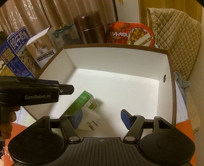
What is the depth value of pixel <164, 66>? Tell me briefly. 210 mm, roughly.
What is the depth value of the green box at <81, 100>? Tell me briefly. 228 mm, roughly.
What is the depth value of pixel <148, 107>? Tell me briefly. 237 mm, roughly.
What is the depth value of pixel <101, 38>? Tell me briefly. 354 mm, roughly.
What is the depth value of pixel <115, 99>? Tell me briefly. 276 mm, roughly.
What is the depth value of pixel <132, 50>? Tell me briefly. 227 mm, roughly.
